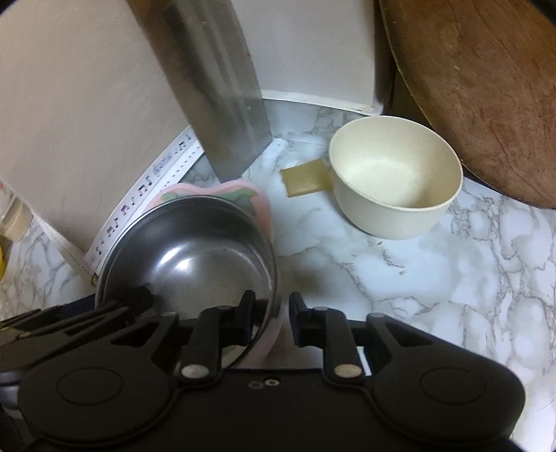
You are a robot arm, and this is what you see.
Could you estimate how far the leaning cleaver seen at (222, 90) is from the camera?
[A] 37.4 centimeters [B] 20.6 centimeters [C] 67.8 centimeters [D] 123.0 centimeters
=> [B] 20.6 centimeters
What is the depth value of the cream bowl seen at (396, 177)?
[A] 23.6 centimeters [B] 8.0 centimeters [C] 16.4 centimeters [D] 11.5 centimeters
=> [A] 23.6 centimeters
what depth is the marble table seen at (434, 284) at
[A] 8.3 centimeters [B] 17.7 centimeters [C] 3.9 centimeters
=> [B] 17.7 centimeters
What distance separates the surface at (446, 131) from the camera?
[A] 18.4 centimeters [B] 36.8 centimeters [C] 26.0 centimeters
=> [A] 18.4 centimeters
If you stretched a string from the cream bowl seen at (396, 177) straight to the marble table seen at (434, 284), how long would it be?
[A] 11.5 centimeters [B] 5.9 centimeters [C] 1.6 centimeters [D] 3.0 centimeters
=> [A] 11.5 centimeters
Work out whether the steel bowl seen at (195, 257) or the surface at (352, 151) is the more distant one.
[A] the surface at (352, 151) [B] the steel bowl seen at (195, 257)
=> [A] the surface at (352, 151)
